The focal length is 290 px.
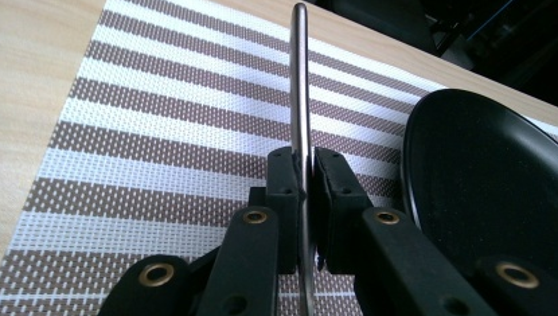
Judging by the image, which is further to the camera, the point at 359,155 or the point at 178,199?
the point at 359,155

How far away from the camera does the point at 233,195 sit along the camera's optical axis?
0.381 feet

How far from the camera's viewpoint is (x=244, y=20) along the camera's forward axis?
180mm

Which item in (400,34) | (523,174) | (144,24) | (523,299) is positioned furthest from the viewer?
(400,34)

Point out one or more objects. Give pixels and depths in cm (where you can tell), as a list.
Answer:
- striped woven placemat [162,132]: 11.8 cm
- black plate [486,192]: 17.6 cm
- slim silver metal utensil [300,98]

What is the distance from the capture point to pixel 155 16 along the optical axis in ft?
0.494

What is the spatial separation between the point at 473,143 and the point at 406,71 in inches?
3.03

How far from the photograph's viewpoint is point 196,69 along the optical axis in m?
0.143

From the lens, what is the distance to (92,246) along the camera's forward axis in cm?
8.8

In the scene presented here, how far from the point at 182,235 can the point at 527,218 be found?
207 millimetres

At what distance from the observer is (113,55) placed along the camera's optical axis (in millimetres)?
127

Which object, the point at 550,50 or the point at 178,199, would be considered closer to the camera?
the point at 178,199

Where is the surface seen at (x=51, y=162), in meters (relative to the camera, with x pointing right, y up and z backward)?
(-0.075, -0.001, -0.096)

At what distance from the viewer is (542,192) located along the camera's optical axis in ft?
0.656

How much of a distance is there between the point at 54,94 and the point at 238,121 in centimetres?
7.1

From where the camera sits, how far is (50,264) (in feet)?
0.270

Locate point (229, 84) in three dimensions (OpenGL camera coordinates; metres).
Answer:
(-0.025, 0.037, -0.147)

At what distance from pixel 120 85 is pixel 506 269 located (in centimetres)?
13.9
